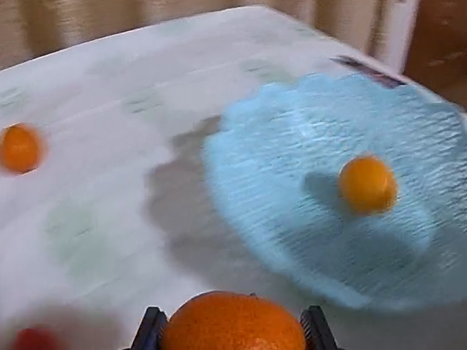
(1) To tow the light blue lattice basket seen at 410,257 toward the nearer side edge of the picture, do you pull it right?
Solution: yes
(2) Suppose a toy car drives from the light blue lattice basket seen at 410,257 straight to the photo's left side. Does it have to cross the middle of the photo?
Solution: yes
